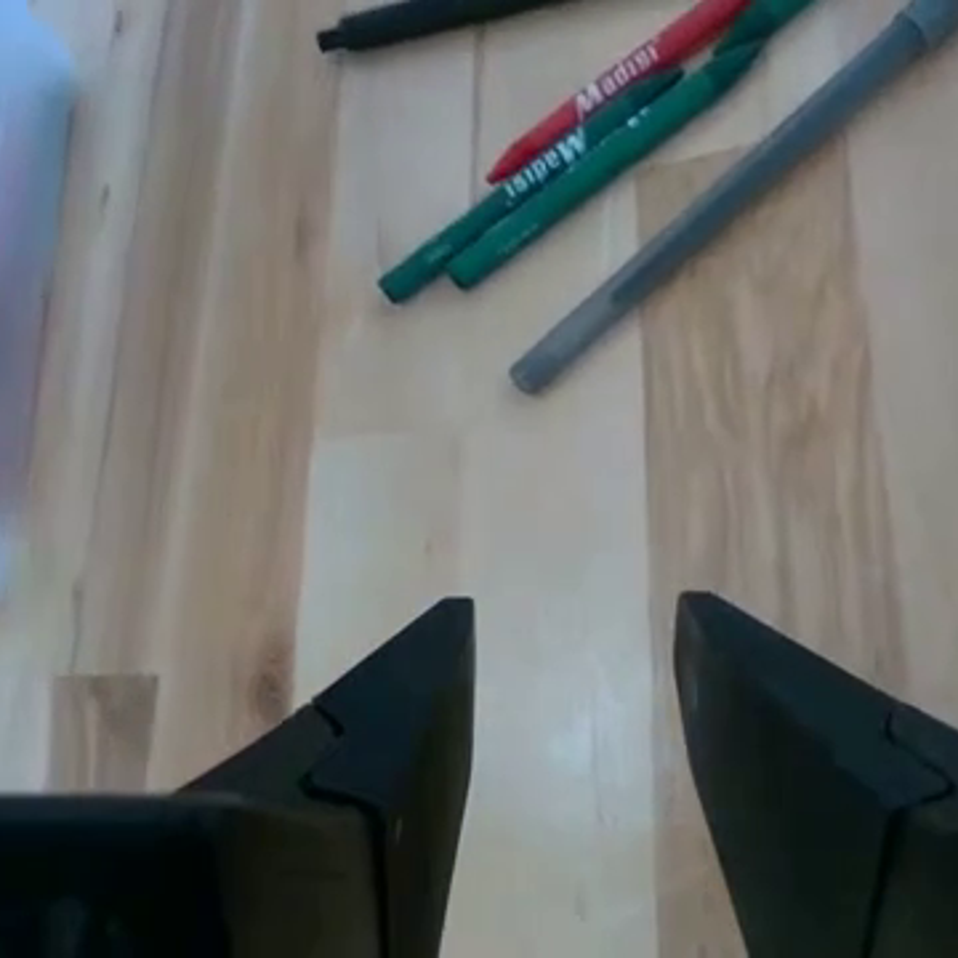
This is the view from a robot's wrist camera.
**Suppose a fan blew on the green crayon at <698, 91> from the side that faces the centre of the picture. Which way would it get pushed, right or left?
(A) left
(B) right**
(B)

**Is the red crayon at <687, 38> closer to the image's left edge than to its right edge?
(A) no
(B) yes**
(A)

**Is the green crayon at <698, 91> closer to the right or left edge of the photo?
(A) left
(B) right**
(B)

